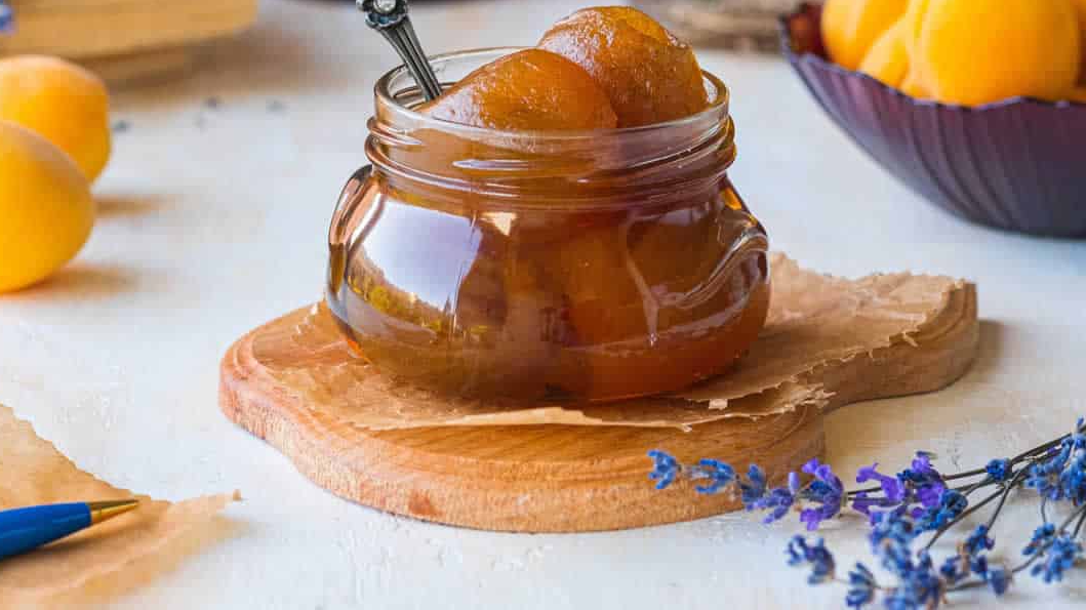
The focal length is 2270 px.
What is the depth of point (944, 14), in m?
0.562
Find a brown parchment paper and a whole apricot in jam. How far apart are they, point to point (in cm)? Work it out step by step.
Brown parchment paper: pixel (740, 393), depth ≈ 47.5 cm
Whole apricot in jam: pixel (526, 95), depth ≈ 45.8 cm
Offset across the image ≈ 7.6 cm
Depth offset = 47.5 − 45.8 = 1.7 cm
Straight-line distance = √(offset across the image² + depth offset²) = √(7.6² + 1.7²) = 7.8 cm
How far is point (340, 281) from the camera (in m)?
0.483
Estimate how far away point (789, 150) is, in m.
0.698
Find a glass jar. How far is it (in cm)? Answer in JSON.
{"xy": [544, 252], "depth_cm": 45.5}
